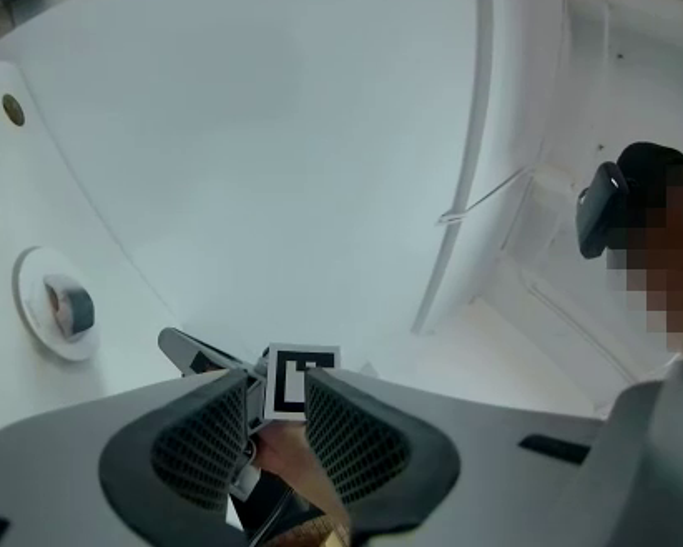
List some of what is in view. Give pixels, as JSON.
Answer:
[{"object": "plate", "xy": [35, 313]}]

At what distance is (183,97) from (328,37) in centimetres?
37.9

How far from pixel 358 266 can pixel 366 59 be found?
2.537 feet

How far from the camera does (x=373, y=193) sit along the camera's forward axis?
2.874ft

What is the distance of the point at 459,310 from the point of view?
8.299ft

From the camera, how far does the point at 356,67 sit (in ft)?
1.80

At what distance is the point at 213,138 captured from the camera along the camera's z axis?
0.45m

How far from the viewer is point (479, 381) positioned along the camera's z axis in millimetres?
2138

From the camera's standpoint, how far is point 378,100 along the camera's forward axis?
65.2cm

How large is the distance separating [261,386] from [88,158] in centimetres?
54.0

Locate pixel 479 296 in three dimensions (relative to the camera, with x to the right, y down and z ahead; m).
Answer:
(1.478, 0.267, 2.652)

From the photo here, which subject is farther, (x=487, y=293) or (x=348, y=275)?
(x=487, y=293)

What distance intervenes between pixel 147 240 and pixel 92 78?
15.04 inches

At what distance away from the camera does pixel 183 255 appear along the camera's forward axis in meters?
0.57

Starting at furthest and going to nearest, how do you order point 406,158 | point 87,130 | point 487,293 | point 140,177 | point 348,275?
point 487,293
point 348,275
point 406,158
point 140,177
point 87,130

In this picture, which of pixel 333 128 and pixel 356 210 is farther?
pixel 356 210

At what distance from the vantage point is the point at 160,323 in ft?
1.76

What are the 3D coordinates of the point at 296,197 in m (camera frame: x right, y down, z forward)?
(-0.125, -0.220, 0.689)
